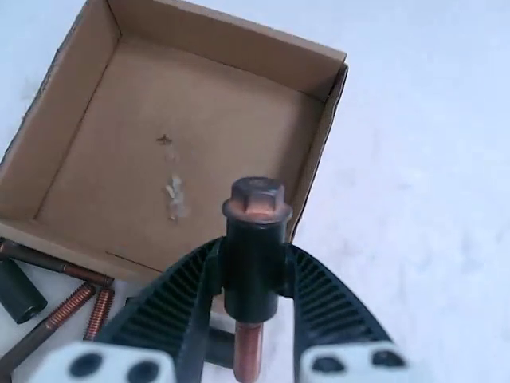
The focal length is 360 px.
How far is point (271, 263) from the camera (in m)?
0.118
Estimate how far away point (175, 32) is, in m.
0.226
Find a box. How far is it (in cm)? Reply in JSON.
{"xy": [241, 93], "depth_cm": 23.6}
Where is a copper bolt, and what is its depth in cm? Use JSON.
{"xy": [249, 333], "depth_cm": 13.3}
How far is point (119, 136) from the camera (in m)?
0.228
